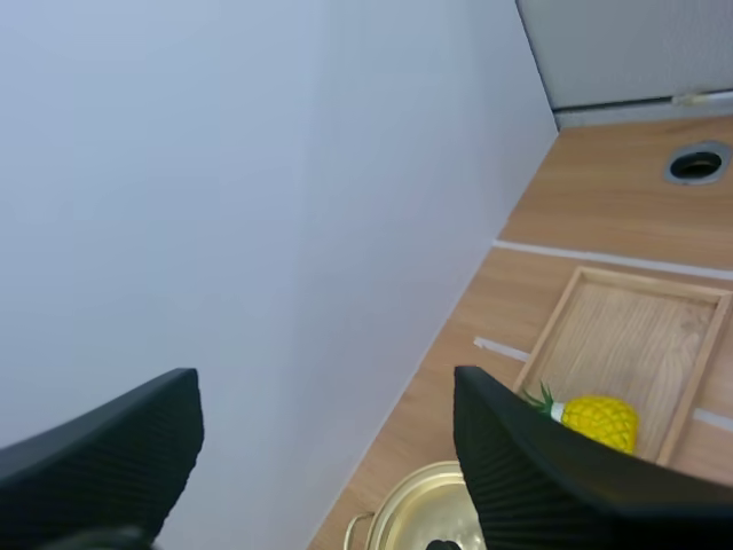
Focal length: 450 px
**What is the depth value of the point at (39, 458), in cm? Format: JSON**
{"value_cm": 6.4}

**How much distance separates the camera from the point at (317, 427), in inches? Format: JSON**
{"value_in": 20.6}

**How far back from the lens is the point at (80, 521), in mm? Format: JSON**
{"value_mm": 69}

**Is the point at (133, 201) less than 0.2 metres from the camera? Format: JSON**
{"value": false}

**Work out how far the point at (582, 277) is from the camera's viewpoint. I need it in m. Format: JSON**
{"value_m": 0.560}

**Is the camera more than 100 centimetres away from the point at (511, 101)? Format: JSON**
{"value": false}

